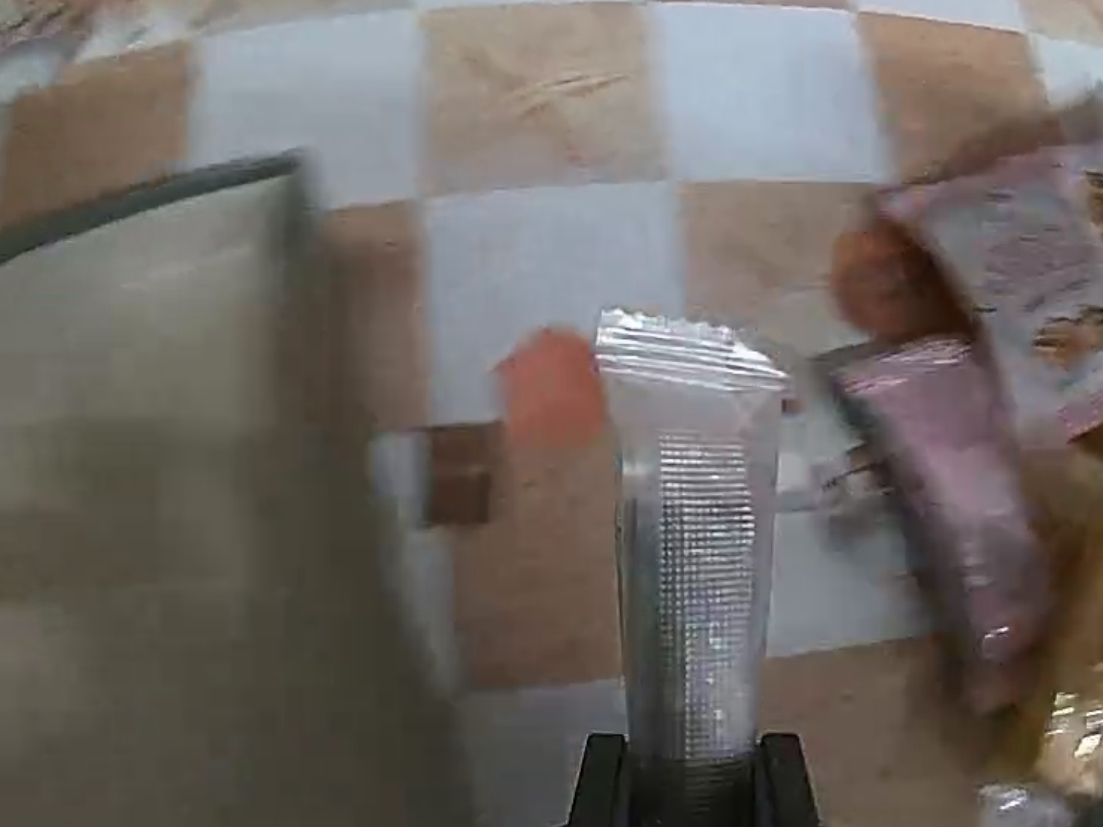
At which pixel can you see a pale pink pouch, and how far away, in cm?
<1054, 277>, 23.7 centimeters
